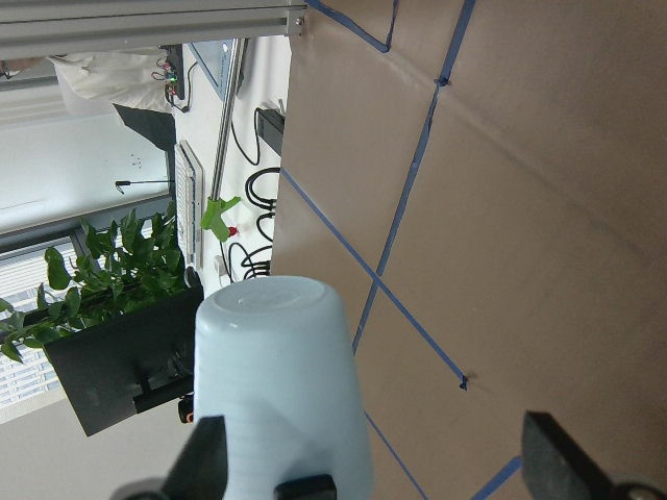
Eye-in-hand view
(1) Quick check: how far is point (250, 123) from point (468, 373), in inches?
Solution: 24.9 inches
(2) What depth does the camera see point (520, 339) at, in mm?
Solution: 422 millimeters
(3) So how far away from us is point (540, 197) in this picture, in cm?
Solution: 36.3 centimeters
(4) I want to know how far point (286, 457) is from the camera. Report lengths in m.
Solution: 0.186 meters
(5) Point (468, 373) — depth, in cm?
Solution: 49.3 centimeters
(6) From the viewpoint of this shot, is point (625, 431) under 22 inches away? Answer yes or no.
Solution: yes
